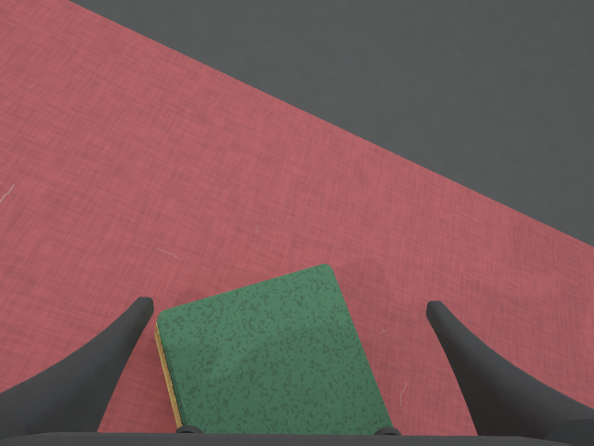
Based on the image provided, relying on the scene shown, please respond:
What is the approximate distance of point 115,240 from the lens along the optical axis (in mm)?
157

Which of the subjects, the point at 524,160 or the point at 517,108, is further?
the point at 517,108

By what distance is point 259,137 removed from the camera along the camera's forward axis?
7.87 inches

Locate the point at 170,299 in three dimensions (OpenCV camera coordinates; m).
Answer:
(-0.050, 0.030, 0.156)

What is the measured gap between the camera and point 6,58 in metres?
0.171

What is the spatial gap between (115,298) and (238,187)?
7.1 centimetres

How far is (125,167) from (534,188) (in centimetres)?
146.1

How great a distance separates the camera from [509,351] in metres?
0.202

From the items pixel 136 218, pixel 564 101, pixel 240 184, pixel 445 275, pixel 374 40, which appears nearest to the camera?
pixel 136 218

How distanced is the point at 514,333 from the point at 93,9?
1185 millimetres

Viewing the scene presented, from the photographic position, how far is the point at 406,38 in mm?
1415

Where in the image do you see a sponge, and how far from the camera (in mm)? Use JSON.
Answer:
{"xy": [270, 360], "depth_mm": 127}

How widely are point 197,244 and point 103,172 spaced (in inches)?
1.94

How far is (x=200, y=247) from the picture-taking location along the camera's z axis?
0.551 ft

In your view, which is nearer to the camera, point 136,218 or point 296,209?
point 136,218

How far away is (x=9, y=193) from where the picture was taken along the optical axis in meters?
0.151

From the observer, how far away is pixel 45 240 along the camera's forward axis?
14.9 centimetres

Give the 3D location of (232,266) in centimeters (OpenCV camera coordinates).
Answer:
(-2.8, 1.8, 17.0)
